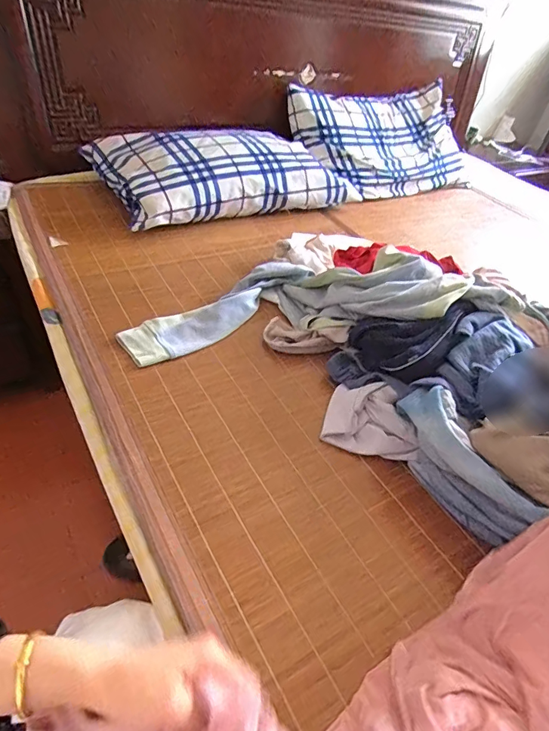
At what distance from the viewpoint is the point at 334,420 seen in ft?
2.123

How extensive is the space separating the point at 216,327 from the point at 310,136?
2.732 ft

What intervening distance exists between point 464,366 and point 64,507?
115.1 centimetres

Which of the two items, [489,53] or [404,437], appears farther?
[489,53]

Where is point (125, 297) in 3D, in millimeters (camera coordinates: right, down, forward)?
(-281, -129, 814)

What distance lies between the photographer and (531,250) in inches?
49.78

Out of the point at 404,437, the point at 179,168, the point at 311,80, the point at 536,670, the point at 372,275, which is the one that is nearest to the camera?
the point at 536,670

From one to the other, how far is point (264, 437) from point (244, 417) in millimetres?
47

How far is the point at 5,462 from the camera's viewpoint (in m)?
1.180

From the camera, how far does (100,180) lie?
1065 millimetres

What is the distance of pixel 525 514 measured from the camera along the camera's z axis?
1.589ft

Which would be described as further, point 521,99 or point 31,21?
point 521,99

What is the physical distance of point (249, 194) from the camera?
1.048m

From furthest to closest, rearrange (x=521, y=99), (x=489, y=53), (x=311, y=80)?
(x=521, y=99) → (x=489, y=53) → (x=311, y=80)

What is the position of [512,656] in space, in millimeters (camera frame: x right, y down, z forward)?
(221, 271, 400)

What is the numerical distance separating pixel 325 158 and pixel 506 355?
3.006 feet

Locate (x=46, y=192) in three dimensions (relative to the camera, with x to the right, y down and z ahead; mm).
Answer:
(-549, -417, 1037)

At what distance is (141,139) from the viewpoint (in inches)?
41.11

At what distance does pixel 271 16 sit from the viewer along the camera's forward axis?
110.0 centimetres

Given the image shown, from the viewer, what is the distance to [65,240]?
2.992 feet

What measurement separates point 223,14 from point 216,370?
0.891 m

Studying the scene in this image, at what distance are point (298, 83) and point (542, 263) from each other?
90.1 cm

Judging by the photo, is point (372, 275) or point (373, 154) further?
point (373, 154)
